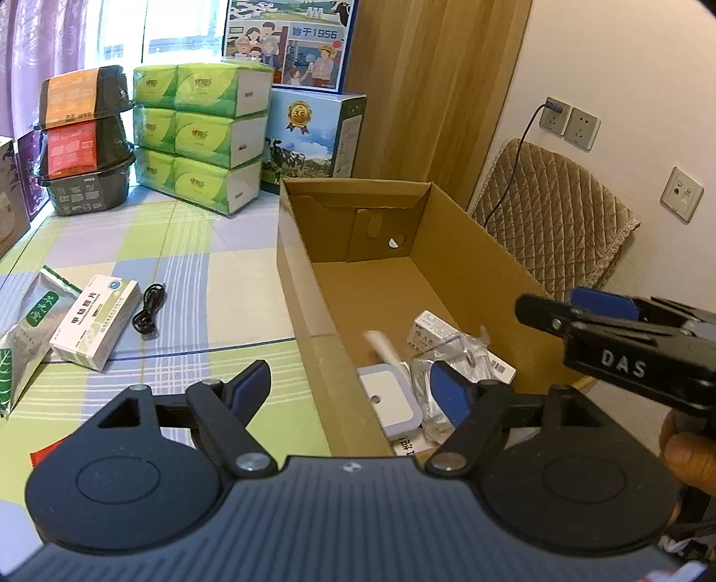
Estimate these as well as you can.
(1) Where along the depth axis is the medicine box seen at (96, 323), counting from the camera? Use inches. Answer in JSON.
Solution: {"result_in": 11.3}
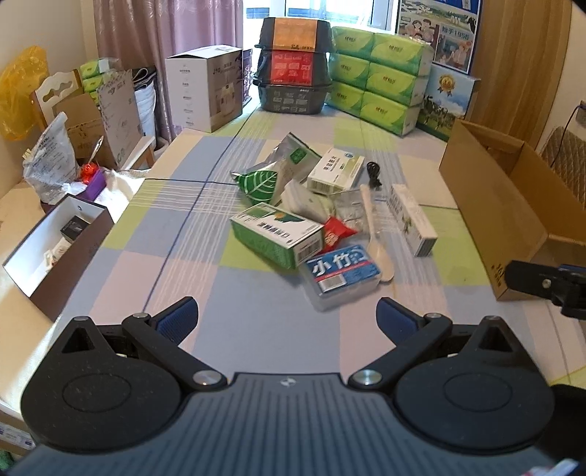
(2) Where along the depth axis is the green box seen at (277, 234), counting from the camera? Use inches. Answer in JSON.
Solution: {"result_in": 11.9}
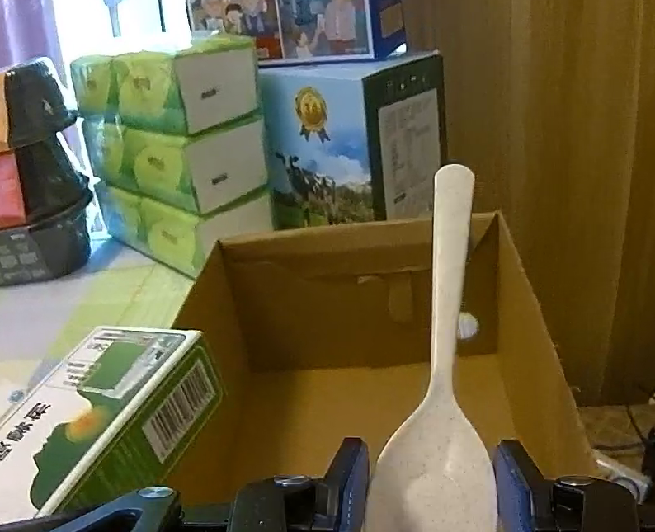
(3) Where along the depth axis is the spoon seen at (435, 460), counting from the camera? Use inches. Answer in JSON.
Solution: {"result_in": 5.4}
